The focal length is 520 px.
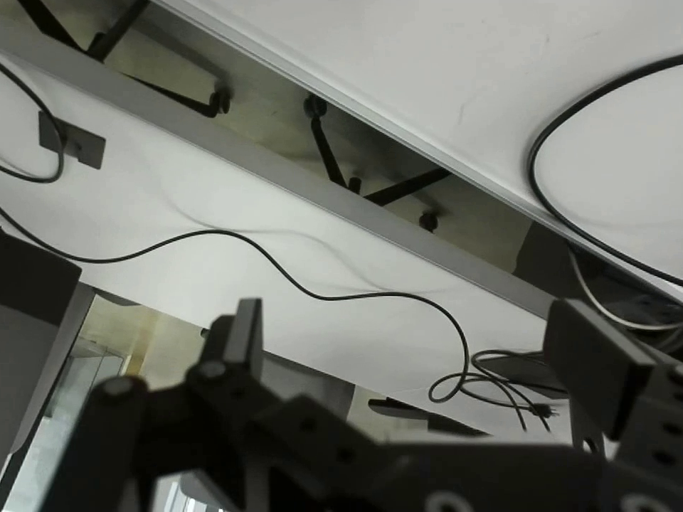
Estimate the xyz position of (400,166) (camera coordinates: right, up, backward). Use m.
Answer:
(0.187, 0.286, -1.686)

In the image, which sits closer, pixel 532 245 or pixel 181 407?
pixel 181 407

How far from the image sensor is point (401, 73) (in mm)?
422

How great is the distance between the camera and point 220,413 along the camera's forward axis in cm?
10.1

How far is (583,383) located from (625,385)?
0.01 meters

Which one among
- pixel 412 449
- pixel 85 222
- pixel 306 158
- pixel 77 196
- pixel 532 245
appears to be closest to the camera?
pixel 412 449

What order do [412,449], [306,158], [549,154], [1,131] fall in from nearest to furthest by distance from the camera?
[412,449] < [549,154] < [1,131] < [306,158]

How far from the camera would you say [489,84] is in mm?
416

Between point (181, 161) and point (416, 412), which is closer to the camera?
point (181, 161)

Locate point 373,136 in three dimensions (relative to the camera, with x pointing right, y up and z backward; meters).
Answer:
(0.095, 0.362, -1.584)

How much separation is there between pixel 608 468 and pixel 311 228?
0.60 metres

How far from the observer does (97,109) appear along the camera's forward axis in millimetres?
544

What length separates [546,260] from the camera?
0.96m

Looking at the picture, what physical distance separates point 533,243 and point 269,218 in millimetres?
568

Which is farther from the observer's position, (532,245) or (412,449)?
(532,245)

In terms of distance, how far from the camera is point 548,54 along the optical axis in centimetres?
38.1

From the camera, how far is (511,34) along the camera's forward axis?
0.37m

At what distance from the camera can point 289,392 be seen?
1.62 m

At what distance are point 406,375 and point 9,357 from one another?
0.81 meters

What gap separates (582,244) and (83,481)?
57.8 centimetres

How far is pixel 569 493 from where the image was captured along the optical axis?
0.289ft

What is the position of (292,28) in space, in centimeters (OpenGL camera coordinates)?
(-3.9, 17.6, -40.3)

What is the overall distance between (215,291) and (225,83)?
781mm
